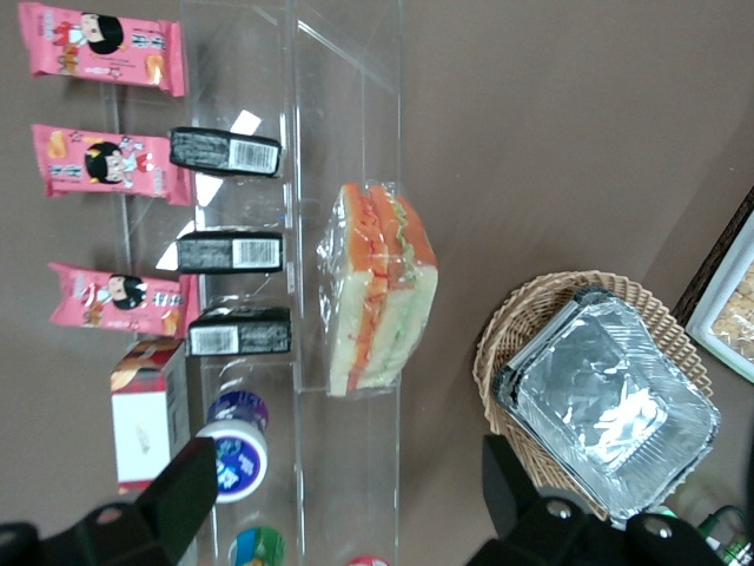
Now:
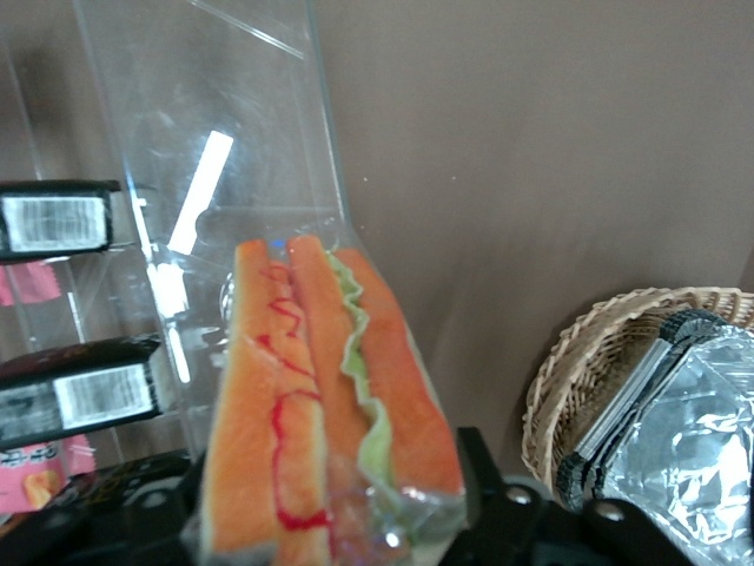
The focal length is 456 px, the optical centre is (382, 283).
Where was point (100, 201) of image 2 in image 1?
[276, 149]
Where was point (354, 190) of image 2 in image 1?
[391, 171]
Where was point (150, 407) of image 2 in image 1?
[278, 264]
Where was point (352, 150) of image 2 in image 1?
[394, 145]
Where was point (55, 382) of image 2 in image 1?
[233, 241]
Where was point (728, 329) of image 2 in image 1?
[614, 300]
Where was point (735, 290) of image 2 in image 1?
[625, 278]
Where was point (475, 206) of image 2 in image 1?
[469, 197]
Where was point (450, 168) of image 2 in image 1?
[457, 168]
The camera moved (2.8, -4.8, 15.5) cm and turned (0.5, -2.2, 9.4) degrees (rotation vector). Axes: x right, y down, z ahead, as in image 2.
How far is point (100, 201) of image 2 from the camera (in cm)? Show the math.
Same point in image 1: (276, 149)
Lens distortion: small
With the camera's turn undone = (276, 149) rotated by (-0.5, 2.2, -9.4) degrees = (275, 172)
Parallax in x = 275 - 100 = 175 px
Pixels from centre = 275 - 382 = -107 px
Depth = (focal length · move right - pixels from centre · move ahead) / parallax = (456 · 2.8 - (-107) · 15.5) / 175 = (1276.8 - (-1658.5)) / 175 = 2935.3 / 175 = 16.8 cm
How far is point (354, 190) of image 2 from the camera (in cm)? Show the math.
Same point in image 1: (391, 171)
Lens distortion: small
With the camera's turn undone = (391, 171) rotated by (-0.5, 2.2, -9.4) degrees = (390, 174)
Parallax in x = 390 - 354 = 36 px
Pixels from centre = 390 - 382 = 8 px
Depth = (focal length · move right - pixels from centre · move ahead) / parallax = (456 · 2.8 - 8 · 15.5) / 36 = (1276.8 - 124) / 36 = 1152.8 / 36 = 32.0 cm
